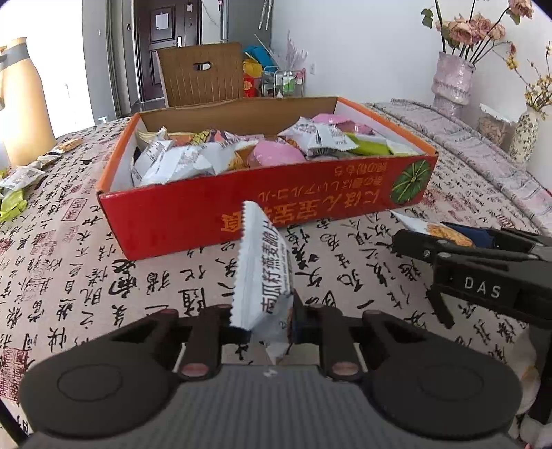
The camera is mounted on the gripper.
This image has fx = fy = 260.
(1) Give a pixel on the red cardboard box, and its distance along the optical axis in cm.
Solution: <207, 221>, 19.3cm
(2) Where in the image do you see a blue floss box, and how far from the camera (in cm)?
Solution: blue floss box not visible
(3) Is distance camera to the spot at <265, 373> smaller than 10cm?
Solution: yes
